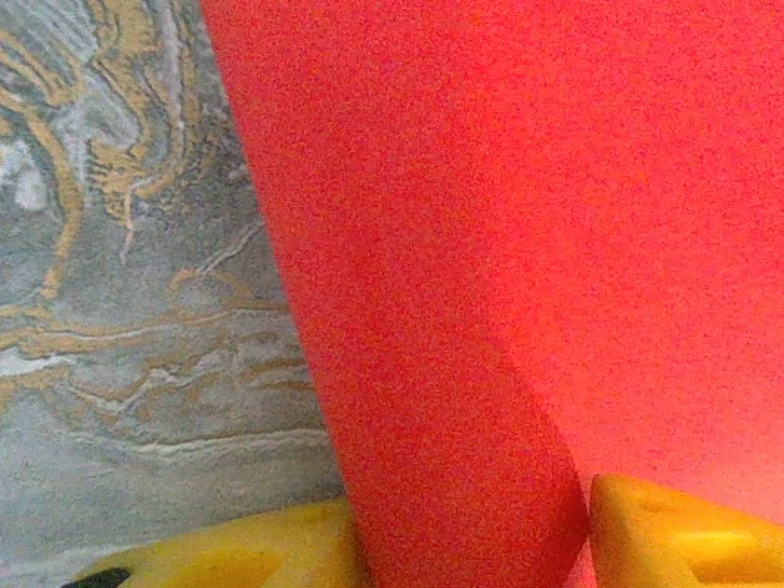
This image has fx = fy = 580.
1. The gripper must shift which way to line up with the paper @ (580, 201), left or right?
Right.
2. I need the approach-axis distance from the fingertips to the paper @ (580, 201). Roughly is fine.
0.01 m.
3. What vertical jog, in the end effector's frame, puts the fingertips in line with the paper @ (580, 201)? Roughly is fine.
0.05 m up.
